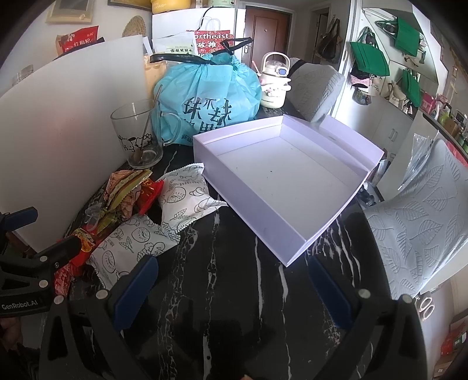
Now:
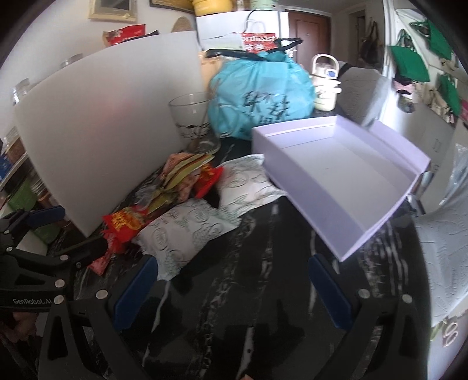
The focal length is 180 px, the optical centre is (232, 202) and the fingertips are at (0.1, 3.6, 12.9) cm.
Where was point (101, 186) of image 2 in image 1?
[52, 208]
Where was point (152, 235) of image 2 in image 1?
[102, 258]
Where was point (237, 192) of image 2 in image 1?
[177, 207]
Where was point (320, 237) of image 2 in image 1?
[264, 244]
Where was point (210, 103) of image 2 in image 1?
[152, 111]
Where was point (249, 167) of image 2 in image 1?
[189, 178]
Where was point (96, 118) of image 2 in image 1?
[43, 138]
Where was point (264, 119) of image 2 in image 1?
[205, 125]
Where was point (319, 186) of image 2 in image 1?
[256, 197]
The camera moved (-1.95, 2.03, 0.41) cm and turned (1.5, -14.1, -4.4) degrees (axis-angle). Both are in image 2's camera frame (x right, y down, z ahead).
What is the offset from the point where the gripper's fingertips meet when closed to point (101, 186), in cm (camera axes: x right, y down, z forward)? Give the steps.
Match in image 1: (52, 208)
Lens distortion: too large to triangulate
Depth by eye ≈ 22.8 cm
Right of the camera ≈ -20.6 cm
Down from the camera ≈ -2.6 cm
From the fingertips = (right, down, depth) - fingertips = (-20.6, -2.6, 22.8) - (0.1, 3.6, 12.9) = (-20.7, -6.2, 9.9) cm
Between the fingers? no
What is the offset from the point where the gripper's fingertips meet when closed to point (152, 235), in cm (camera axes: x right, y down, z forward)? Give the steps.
Match in image 1: (102, 258)
Lens distortion: too large to triangulate
Depth by eye ≈ 17.3 cm
Right of the camera ≈ -8.3 cm
Down from the camera ≈ 3.4 cm
From the fingertips = (right, down, depth) - fingertips = (-8.3, 3.4, 17.3) - (0.1, 3.6, 12.9) = (-8.4, -0.2, 4.4) cm
Between the fingers? no
